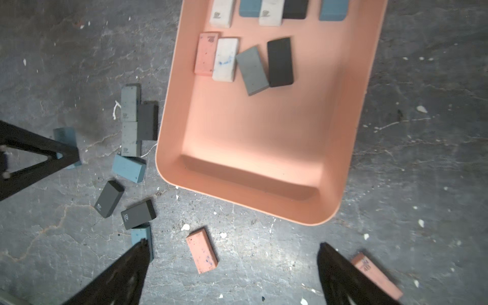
Question: To have a horizontal scan of the image reach the dark eraser located at (x=280, y=46) only after the black eraser located at (x=139, y=214), should it begin at the right or left edge?
Answer: left

Question: If you spun the picture half a turn, which of the black eraser located at (x=139, y=214) or the dark eraser located at (x=280, y=46) would sit higher in the frame?
Answer: the black eraser

Question: If a gripper meant to grasp the rightmost of the black eraser located at (x=139, y=214) or the dark eraser located at (x=280, y=46) in the image slipped onto the other one, which did it end up grasping?
Answer: the black eraser

